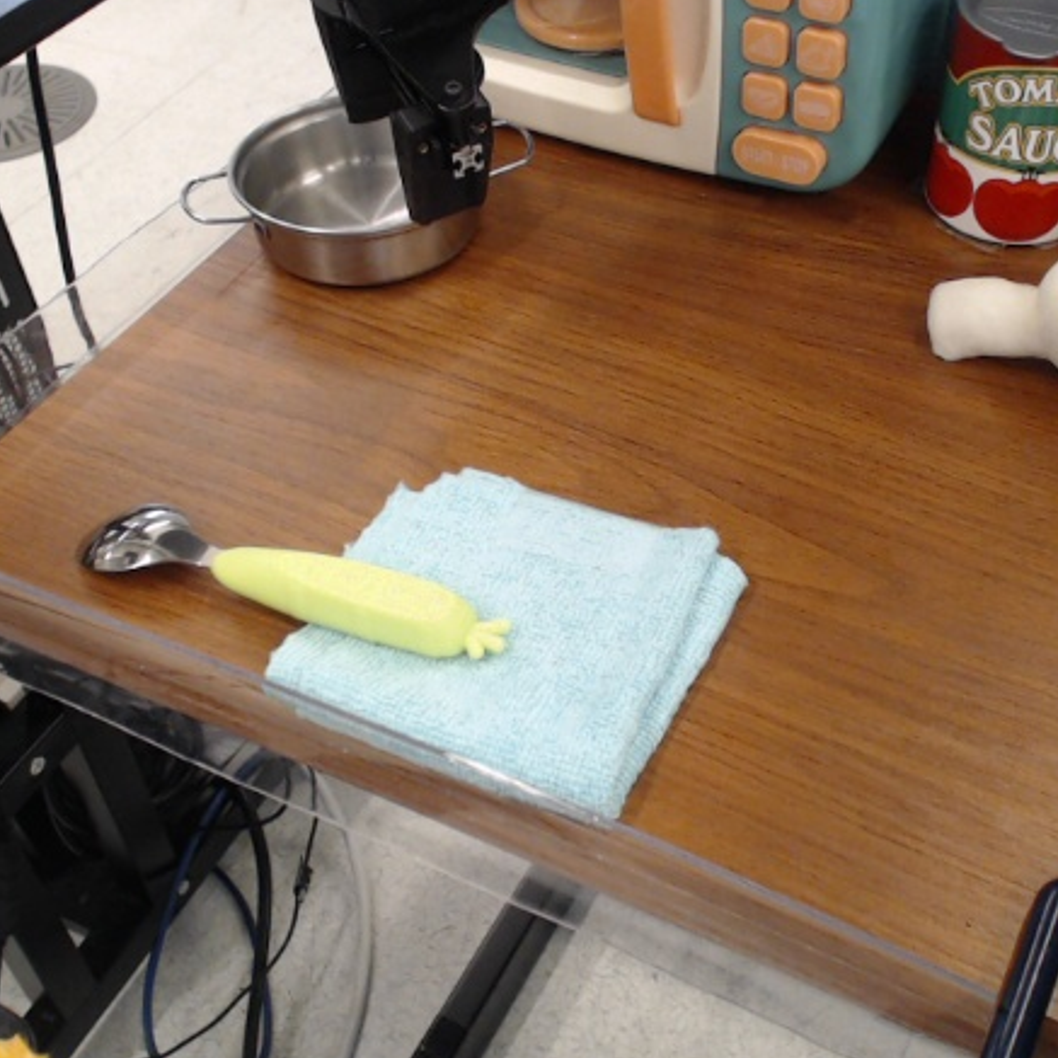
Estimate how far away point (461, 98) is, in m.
0.44
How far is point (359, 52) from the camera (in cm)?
50.2
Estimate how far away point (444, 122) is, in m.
0.45
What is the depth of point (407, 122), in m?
0.45
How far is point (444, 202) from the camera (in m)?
0.49
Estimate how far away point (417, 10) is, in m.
0.45
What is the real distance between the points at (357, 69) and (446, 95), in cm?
8.4
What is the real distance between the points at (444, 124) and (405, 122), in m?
0.01
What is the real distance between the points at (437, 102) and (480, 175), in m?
0.05
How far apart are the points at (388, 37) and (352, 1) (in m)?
0.02
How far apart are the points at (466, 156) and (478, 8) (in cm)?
4.7
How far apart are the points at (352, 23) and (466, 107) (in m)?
0.05
